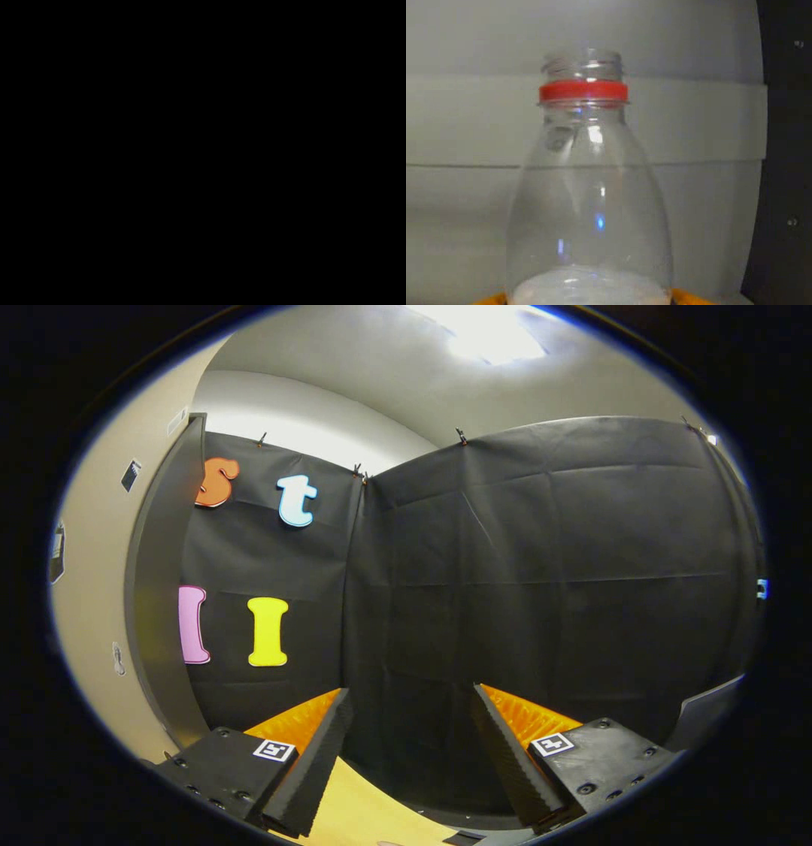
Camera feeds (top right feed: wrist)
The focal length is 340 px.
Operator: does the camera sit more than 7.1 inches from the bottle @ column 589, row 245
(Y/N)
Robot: N.
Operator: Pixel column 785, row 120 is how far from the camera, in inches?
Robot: Roughly 9.6 inches.
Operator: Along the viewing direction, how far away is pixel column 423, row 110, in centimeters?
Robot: The depth is 21.4 centimeters.
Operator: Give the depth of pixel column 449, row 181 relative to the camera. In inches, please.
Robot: The camera is 8.9 inches from pixel column 449, row 181.
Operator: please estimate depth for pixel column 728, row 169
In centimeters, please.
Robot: Depth: 26.7 centimeters.
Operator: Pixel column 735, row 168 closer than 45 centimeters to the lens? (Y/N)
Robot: Y.
